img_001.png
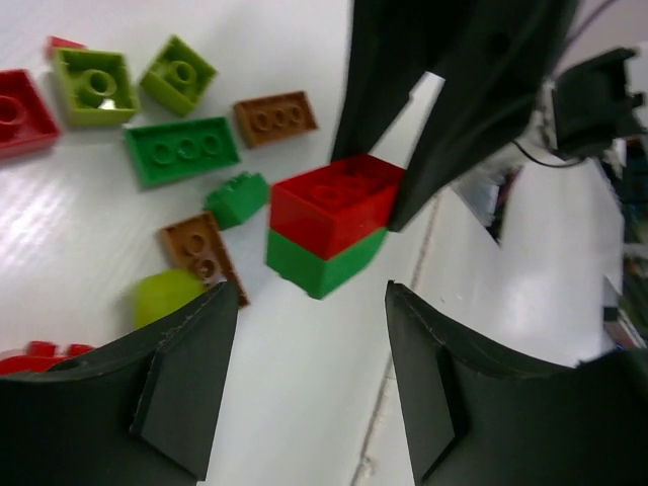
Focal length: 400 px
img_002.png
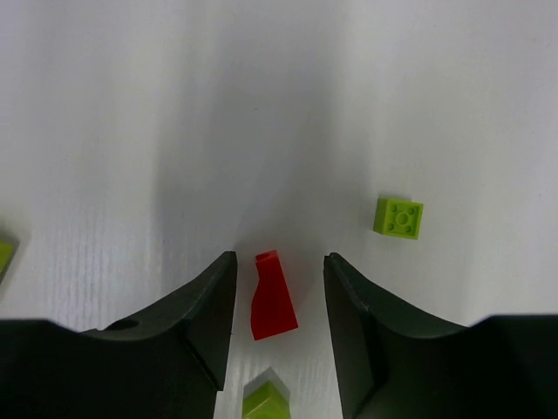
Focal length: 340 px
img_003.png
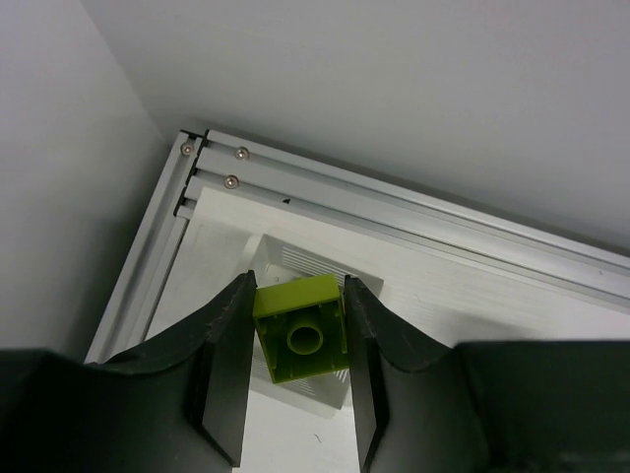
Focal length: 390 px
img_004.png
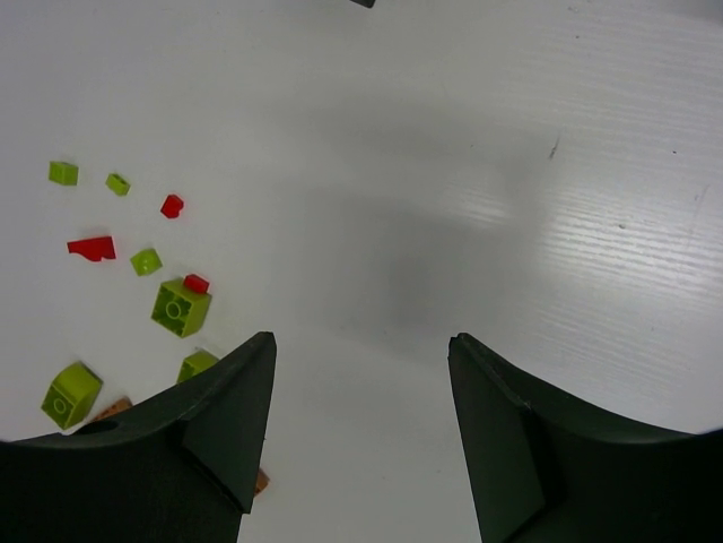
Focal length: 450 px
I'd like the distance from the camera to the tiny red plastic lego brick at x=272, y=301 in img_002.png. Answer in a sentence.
The tiny red plastic lego brick at x=272, y=301 in img_002.png lies at roughly 14.4 centimeters from the camera.

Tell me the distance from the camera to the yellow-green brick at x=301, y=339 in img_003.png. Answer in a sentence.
In camera coordinates, the yellow-green brick at x=301, y=339 in img_003.png has a depth of 14.1 centimeters.

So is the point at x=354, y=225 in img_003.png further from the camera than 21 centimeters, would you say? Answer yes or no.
yes

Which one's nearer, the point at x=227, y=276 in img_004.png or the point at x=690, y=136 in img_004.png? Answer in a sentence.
Checking the point at x=227, y=276 in img_004.png against the point at x=690, y=136 in img_004.png, the one with less depth is the point at x=690, y=136 in img_004.png.

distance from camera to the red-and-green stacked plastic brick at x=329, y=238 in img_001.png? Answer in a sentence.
The red-and-green stacked plastic brick at x=329, y=238 in img_001.png is at a depth of 14.3 centimeters.

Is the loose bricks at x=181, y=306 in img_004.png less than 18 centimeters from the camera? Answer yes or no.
no

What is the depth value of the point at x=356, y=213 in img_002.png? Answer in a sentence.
The point at x=356, y=213 in img_002.png has a depth from the camera of 15.6 centimeters.

